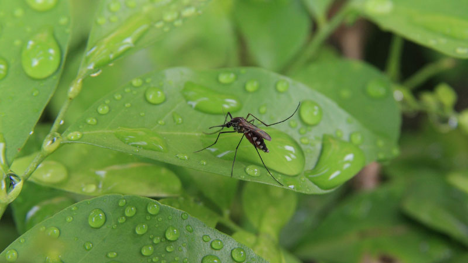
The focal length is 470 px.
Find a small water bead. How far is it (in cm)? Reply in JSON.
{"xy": [41, 55], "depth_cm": 4.4}
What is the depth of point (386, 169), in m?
0.071
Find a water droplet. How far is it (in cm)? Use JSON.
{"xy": [209, 99], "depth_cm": 4.5}
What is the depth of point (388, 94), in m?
0.055
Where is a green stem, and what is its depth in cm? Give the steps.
Pixel: (317, 41)
Endpoints: (286, 74), (348, 6)
Apparent size = √((348 − 286)² + (74 − 6)²) = 92 px
True size ≈ 1.3 cm
Depth = focal length × true size ÷ apparent size = 470 × 1.3 ÷ 92 = 6.6 cm
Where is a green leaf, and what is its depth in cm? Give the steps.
Pixel: (190, 124)
Endpoints: (87, 110), (391, 143)
Apparent size = √((391 − 87)² + (143 − 110)²) = 306 px
True size ≈ 2.8 cm
Depth = focal length × true size ÷ apparent size = 470 × 2.8 ÷ 306 = 4.3 cm
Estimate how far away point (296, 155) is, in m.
0.043
